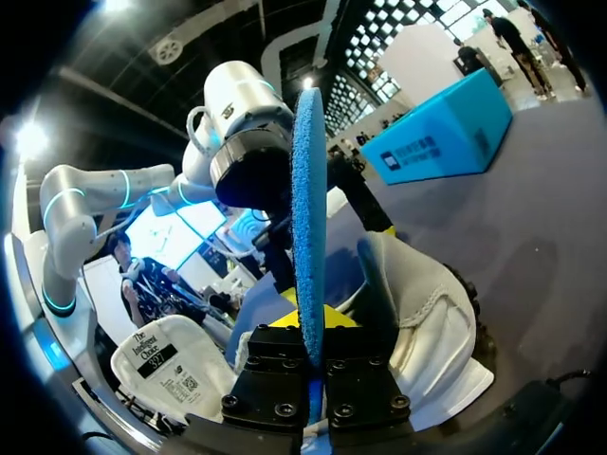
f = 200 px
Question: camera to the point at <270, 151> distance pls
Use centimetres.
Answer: 12.7 centimetres

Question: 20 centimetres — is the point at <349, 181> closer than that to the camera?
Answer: Yes

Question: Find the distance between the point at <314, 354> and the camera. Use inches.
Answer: 2.9 inches

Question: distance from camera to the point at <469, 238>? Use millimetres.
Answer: 181 millimetres

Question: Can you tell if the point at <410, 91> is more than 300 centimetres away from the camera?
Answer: Yes

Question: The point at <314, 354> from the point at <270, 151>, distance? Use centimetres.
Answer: 12.5 centimetres

